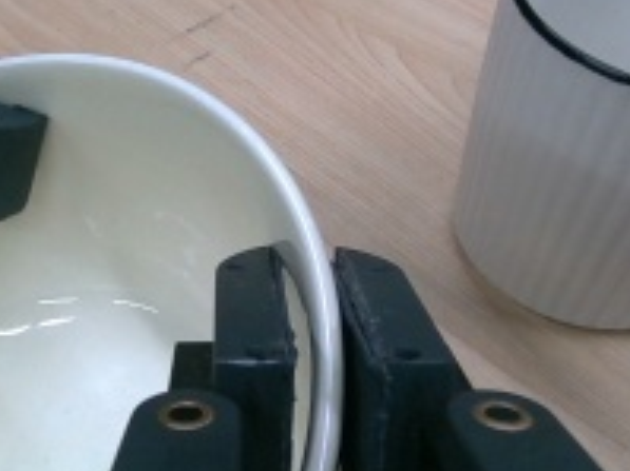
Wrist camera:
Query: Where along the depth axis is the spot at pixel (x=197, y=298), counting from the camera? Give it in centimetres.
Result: 14.2 cm
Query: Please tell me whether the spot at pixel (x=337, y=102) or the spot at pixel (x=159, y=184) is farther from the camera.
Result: The spot at pixel (x=337, y=102)
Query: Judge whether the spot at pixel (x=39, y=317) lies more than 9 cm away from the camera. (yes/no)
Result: Yes
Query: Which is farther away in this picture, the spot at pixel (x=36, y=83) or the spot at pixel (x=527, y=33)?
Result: The spot at pixel (x=527, y=33)
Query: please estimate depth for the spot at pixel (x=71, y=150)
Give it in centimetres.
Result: 12.2 cm
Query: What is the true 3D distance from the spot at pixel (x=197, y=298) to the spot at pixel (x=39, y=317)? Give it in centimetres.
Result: 3.9 cm
